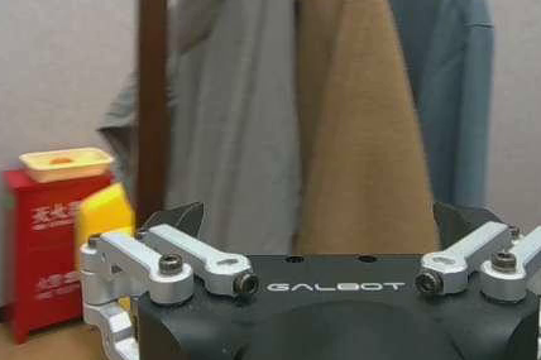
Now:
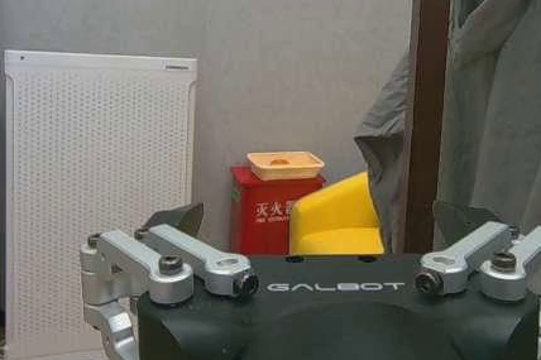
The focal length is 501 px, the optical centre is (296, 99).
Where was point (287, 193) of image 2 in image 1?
[71, 194]
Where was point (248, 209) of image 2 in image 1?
[24, 215]
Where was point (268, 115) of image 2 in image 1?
[48, 110]
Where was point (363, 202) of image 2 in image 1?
hidden
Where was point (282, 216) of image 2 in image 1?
[66, 219]
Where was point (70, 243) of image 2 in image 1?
out of view
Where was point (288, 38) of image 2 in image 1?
[68, 26]
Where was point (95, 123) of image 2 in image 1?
out of view
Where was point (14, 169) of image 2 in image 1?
out of view
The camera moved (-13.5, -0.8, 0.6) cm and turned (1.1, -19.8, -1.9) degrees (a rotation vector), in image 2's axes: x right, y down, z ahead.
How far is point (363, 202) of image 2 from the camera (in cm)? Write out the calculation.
Same point in image 1: hidden, so can't triangulate
Depth by eye: about 189.8 cm
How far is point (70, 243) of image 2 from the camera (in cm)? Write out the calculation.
Same point in image 1: out of view, so can't triangulate
Depth by eye: about 153.9 cm
